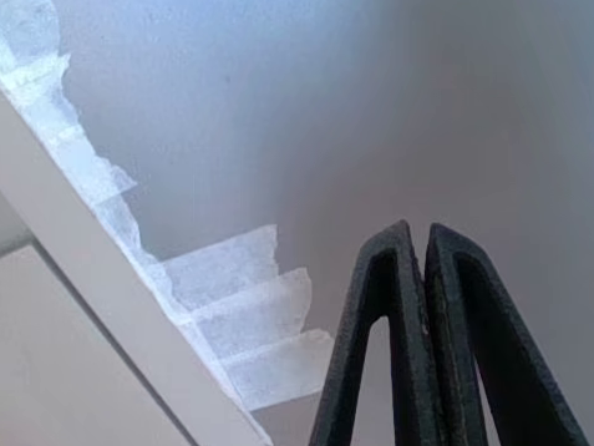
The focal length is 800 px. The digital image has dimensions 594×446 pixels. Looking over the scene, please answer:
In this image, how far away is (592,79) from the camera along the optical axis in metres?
0.25

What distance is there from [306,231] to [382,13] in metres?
0.08

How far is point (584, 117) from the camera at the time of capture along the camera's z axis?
0.25 meters

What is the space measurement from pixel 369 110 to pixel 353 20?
2.9cm

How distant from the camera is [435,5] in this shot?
245 mm

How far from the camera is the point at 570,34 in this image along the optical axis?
0.792 feet

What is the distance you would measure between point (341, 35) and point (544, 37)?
6.2 cm

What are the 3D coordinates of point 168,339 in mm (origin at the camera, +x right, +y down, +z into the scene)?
(-50, 47, 319)

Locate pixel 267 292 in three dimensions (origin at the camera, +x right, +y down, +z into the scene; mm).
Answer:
(-10, 26, 288)

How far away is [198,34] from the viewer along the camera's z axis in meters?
0.25

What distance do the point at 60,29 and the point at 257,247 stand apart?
3.69 inches

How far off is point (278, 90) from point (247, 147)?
2.2 centimetres

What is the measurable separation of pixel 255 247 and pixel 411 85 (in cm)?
7.7

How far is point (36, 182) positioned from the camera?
0.30m

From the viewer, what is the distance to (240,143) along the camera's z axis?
10.47 inches

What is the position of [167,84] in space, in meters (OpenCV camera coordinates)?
(-0.040, -0.043, 0.261)

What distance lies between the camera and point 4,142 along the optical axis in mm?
293

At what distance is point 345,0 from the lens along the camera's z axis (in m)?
0.25
